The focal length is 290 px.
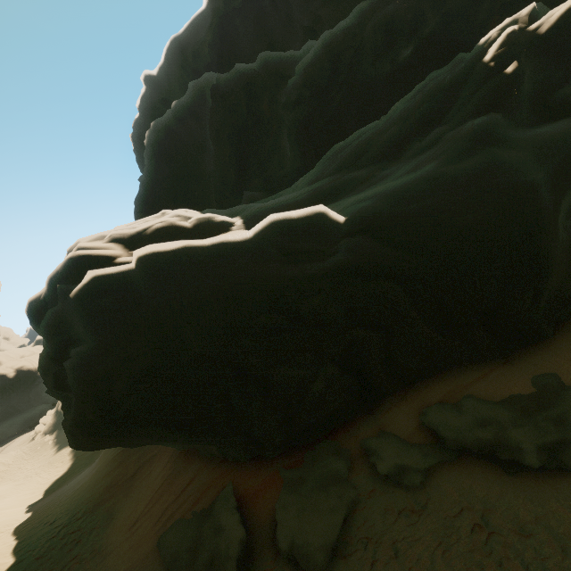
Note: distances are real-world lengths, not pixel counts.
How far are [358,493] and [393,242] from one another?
6953mm

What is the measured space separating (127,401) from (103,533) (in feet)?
26.2

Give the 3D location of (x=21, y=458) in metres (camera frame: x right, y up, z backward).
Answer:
(-27.37, -17.92, -29.64)

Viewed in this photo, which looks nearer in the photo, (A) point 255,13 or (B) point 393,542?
(B) point 393,542

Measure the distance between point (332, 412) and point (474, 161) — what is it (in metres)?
8.15

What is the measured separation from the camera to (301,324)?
8.49 metres

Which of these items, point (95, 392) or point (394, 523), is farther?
point (95, 392)

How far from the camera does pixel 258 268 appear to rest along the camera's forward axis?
744 centimetres

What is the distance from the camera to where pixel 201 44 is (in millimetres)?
38469

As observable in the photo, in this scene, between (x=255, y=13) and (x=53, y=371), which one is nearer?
(x=53, y=371)

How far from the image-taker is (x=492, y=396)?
7.88m

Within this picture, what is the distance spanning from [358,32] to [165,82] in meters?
36.3

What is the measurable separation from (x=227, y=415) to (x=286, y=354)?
8.26 ft

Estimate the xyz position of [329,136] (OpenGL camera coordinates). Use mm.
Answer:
(3125, 10512, -20203)

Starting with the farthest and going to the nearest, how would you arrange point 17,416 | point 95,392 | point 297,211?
point 17,416
point 95,392
point 297,211

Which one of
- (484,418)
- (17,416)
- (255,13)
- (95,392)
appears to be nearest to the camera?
(484,418)

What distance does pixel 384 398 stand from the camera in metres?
10.1

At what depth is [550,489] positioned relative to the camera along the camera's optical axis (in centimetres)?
598

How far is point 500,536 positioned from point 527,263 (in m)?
6.02

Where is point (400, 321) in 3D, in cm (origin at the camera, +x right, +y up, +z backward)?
(360, -114, -898)

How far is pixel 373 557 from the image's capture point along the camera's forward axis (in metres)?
6.45

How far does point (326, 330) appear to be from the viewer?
28.7ft

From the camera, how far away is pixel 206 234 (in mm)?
10414
